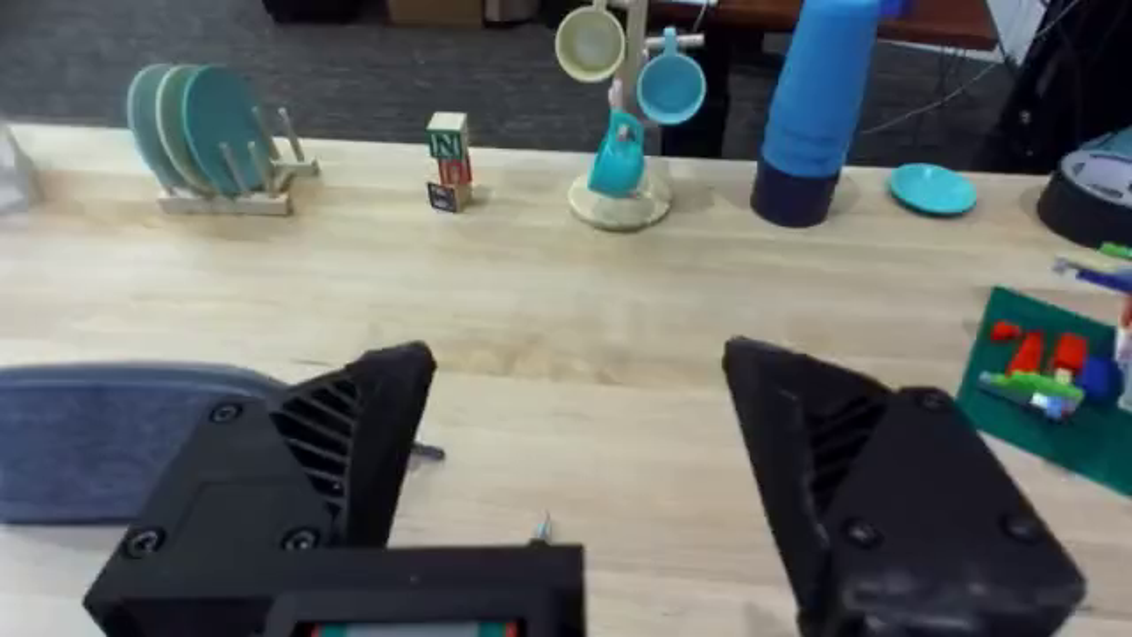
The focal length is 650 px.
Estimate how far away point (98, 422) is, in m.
0.363
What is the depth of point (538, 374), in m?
0.479
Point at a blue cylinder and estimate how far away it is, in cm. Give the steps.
Position in the image: (823, 107)
Opposite edges: (775, 89), (858, 119)
Span in pixels = √((858 - 775)² + (119 - 89)²) = 88 px
Real span ≈ 7.2 cm
Depth = focal length · real span / span in pixels = 650 · 7.2 / 88 = 53.2 cm
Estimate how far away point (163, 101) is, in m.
0.550
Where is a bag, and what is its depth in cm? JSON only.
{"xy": [107, 434], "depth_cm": 36.5}
